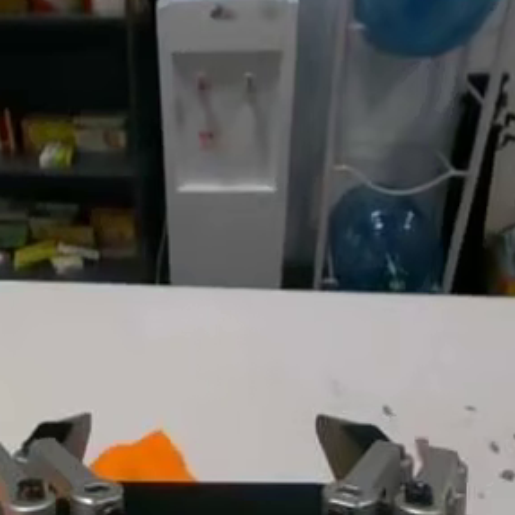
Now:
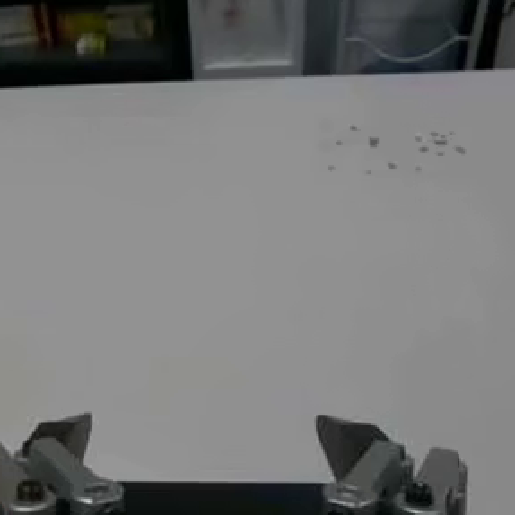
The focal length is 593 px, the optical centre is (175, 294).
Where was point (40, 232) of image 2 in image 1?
out of view
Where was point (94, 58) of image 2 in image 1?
[58, 172]
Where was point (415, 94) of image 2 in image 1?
[471, 343]
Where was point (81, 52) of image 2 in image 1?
[44, 165]
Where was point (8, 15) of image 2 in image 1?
out of view
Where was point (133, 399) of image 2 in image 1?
out of view
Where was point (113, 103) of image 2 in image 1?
[28, 324]
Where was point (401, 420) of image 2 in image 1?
out of view
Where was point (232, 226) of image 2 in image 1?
out of view
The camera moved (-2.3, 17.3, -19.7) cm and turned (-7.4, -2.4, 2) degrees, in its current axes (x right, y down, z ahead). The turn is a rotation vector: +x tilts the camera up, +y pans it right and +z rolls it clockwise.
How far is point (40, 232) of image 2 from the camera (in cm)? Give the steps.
Match in image 1: out of view, so can't triangulate
Depth ≈ 46.2 cm
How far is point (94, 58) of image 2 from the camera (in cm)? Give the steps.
Match in image 1: (58, 172)
Lens distortion: small
Without the rotation = (58, 172) rotated by (7.4, 2.4, -2) degrees = (74, 95)
Parallax in y = 95 − 58 = 37 px
Pixels from centre = 95 − 294 = -199 px
Depth = (focal length × move down − pixels from centre × move ahead) / parallax = (593 × 17.3 − (-199) × (-19.7)) / 37 = (10258.9 − 3920.3) / 37 = 6338.6 / 37 = 171.3 cm
